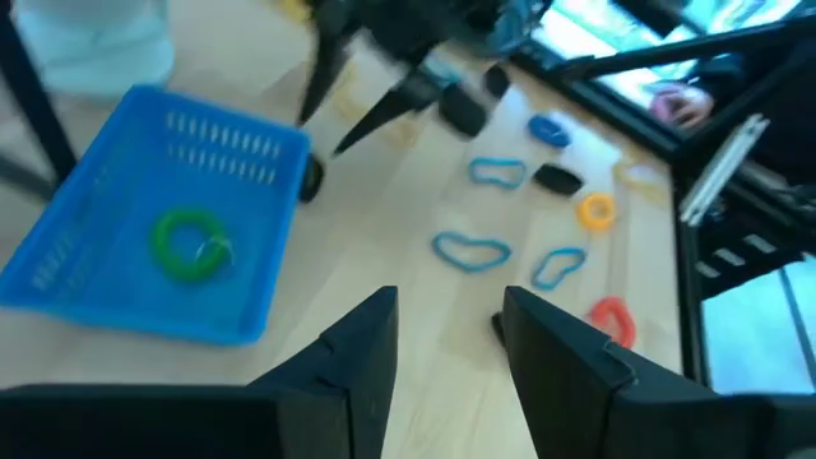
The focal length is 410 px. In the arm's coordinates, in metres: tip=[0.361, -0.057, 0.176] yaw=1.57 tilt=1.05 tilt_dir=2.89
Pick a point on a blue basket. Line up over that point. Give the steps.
Blue basket: pixel (182, 154)
Spot straight below the gripper: (308, 436)
Gap right in the picture: about -0.121 m
Gap up in the picture: about 0.172 m
Picture right, in the arm's axes = (cos(yaw), sin(yaw)) = (cos(1.57), sin(1.57)) = (0.001, 1.000)
Picture up, in the arm's axes = (-sin(yaw), cos(yaw)) = (-1.000, 0.001)
Move = gap right * picture right + gap up * picture up = -0.121 * (0.001, 1.000) + 0.172 * (-1.000, 0.001) = (-0.172, -0.121) m
Goal = tip + move = (0.361, -0.057) + (-0.172, -0.121) = (0.189, -0.178) m
Distance to move = sqrt((-0.172)^2 + (-0.121)^2) = 0.210 m
Already lined up (within 0.02 m)? 0.210 >= 0.02, so no
